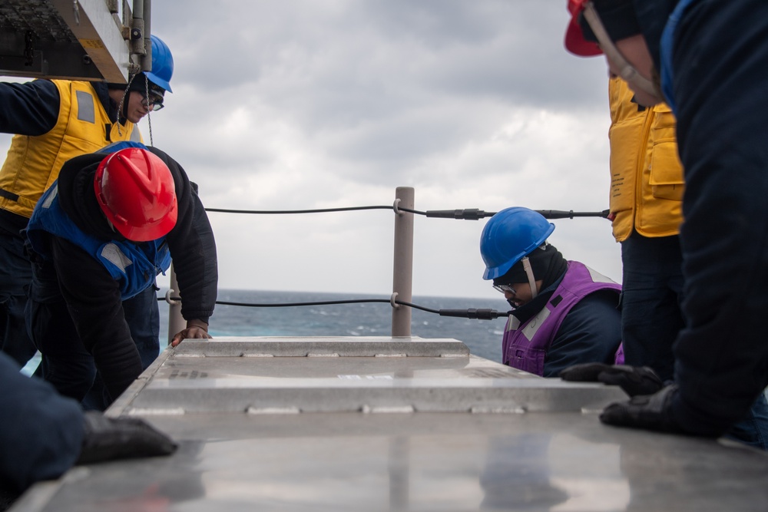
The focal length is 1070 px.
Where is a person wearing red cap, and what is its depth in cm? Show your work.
Pixel: (114, 262)
Endpoints: (67, 396), (153, 147)
Size in the image = √((153 - 67)² + (396 - 147)²) = 263 px
Actual size ≈ 81.0 cm
Depth = focal length · actual size / size in the image = 1070 · 81.0 / 263 = 329.5 cm
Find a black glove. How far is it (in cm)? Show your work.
Pixel: (616, 377)
Endpoints: (561, 371), (663, 383)
Size in the image = √((663 - 561)² + (383 - 371)²) = 103 px
Actual size ≈ 22.4 cm
Depth = focal length · actual size / size in the image = 1070 · 22.4 / 103 = 232.7 cm
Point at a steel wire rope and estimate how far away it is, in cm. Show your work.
Pixel: (432, 215)
Endpoints: (205, 209), (607, 215)
Size in the image = √((607 - 205)² + (215 - 209)²) = 402 px
Actual size ≈ 141.0 cm
Depth = focal length · actual size / size in the image = 1070 · 141.0 / 402 = 375.3 cm
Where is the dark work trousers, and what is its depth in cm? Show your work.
Pixel: (70, 345)
Endpoints: (28, 323), (154, 358)
Size in the image = √((154 - 28)² + (358 - 323)²) = 131 px
Actual size ≈ 43.7 cm
Depth = focal length · actual size / size in the image = 1070 · 43.7 / 131 = 356.9 cm
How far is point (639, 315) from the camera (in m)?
2.985
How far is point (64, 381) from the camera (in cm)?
358.3
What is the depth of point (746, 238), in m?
1.981
